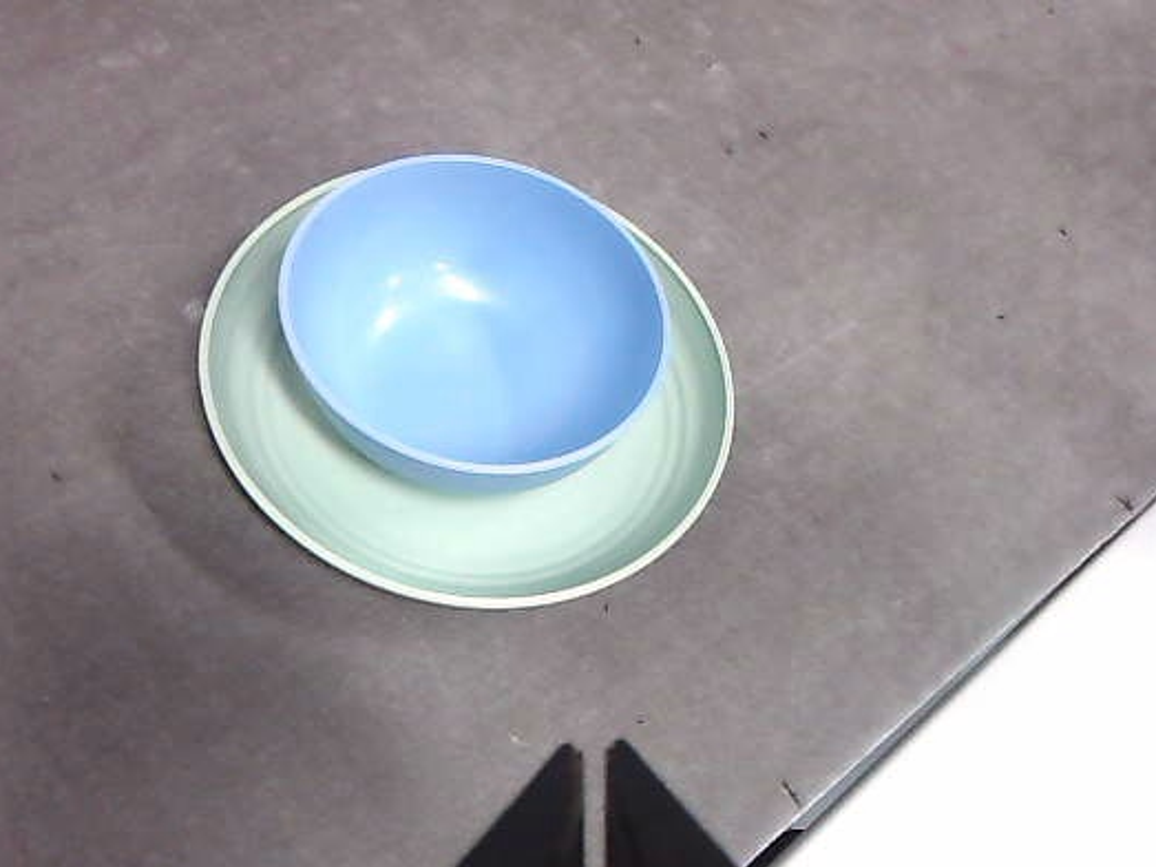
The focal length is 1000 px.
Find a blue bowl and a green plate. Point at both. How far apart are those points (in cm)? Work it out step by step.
Blue bowl: at (474, 315), depth: about 41.3 cm
Green plate: at (562, 540), depth: about 38.0 cm
Gap in the image plane: about 10.0 cm
Depth gap = 41.3 - 38.0 = 3.3 cm
Distance = sqrt(gap in the image plane^2 + depth gap^2) = sqrt(10.0^2 + 3.3^2) = 10.5 cm
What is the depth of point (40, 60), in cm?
43.0
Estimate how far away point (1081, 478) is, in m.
0.454
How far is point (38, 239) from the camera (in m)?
0.391
